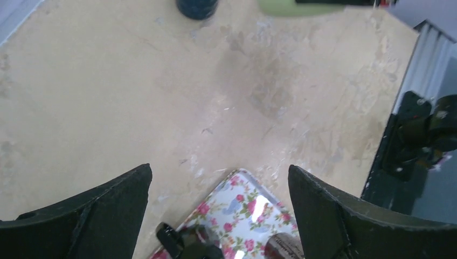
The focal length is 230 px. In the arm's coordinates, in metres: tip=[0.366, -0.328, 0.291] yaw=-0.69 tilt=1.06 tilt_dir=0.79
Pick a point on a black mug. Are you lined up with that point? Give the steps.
Black mug: at (189, 244)
Going straight down, the gripper lands at: (201, 176)
Error right in the image ≈ -0.017 m
Error up in the image ≈ -0.093 m
Image right, in the arm's axes = (cos(yaw), sin(yaw)) = (cos(-0.69), sin(-0.69)) = (0.771, -0.637)
Image up, in the arm's axes = (-sin(yaw), cos(yaw)) = (0.637, 0.771)
Move = error right × image right + error up × image up = -0.017 × (0.771, -0.637) + (-0.093) × (0.637, 0.771) = (-0.072, -0.061) m
New position = tip + move = (0.366, -0.328) + (-0.072, -0.061) = (0.294, -0.389) m
Length of the move = √((-0.072)² + (-0.061)²) = 0.094 m
Lined up (within 0.02 m)? 0.094 ≥ 0.02, so no
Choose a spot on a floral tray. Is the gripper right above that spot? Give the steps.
Floral tray: at (243, 213)
Going straight down, the gripper lands at: (201, 176)
Error right in the image ≈ 0.076 m
Error up in the image ≈ -0.063 m
Image right, in the arm's axes = (cos(yaw), sin(yaw)) = (cos(-0.69), sin(-0.69)) = (0.771, -0.637)
Image up, in the arm's axes = (-sin(yaw), cos(yaw)) = (0.637, 0.771)
Move = error right × image right + error up × image up = 0.076 × (0.771, -0.637) + (-0.063) × (0.637, 0.771) = (0.018, -0.097) m
New position = tip + move = (0.366, -0.328) + (0.018, -0.097) = (0.384, -0.425) m
Length of the move = √(0.018² + (-0.097)²) = 0.099 m
Lined up (within 0.02 m)? 0.099 ≥ 0.02, so no
